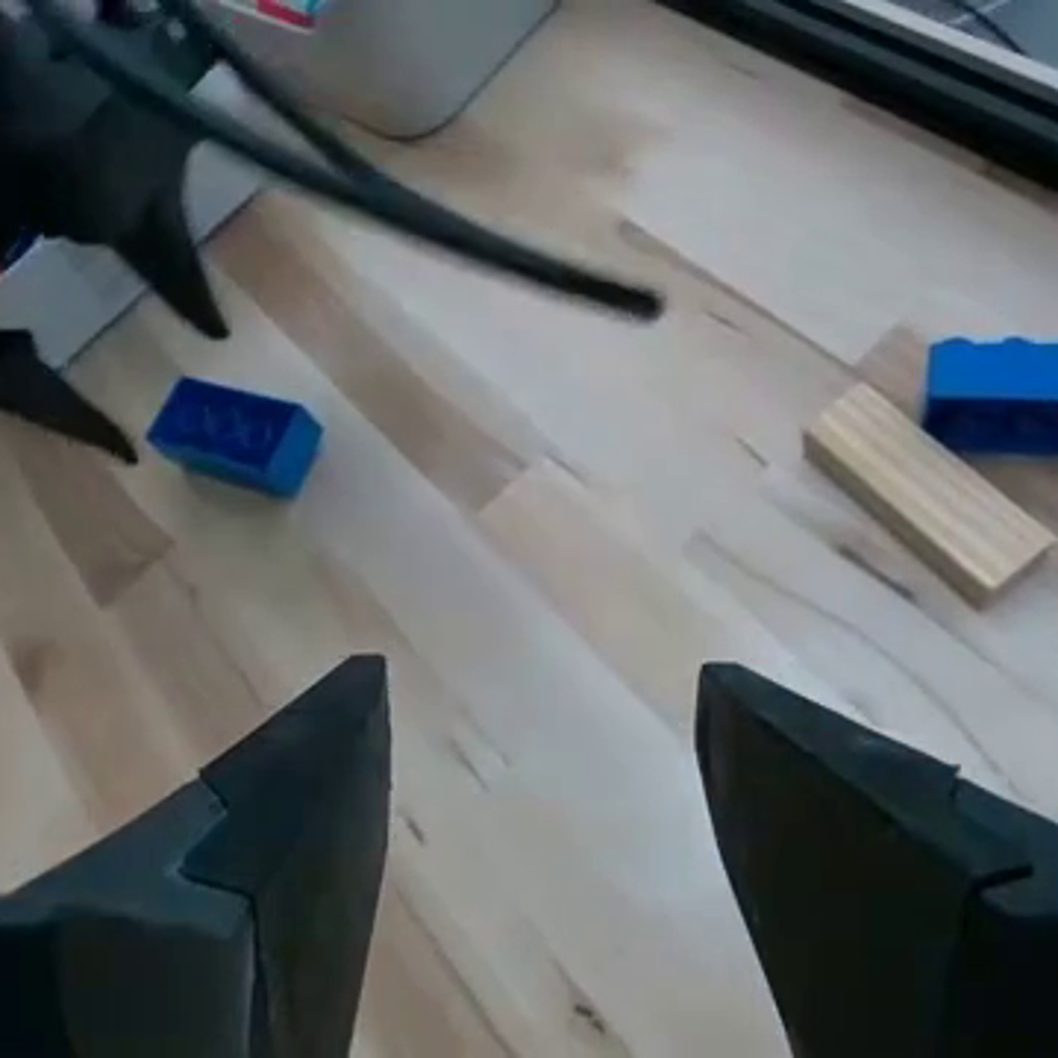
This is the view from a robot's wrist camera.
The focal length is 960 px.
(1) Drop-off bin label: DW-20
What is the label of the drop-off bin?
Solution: The drop-off bin label is DW-20.
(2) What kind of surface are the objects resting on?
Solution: A light wooden surface
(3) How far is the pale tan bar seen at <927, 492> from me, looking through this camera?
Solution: 28 cm.
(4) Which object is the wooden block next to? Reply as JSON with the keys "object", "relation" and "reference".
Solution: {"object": "wooden block", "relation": "next to", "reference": "blue brick on the right"}
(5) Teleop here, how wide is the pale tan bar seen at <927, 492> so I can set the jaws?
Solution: 3 cm.
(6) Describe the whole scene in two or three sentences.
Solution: Two dark gripper jaws reach in from the bottom of the view over a light wooden surface. Two blue toy bricks and a pale wooden block lie on the surface. Another dark gripper-like device with a black cable is at the upper left, near a grey container.
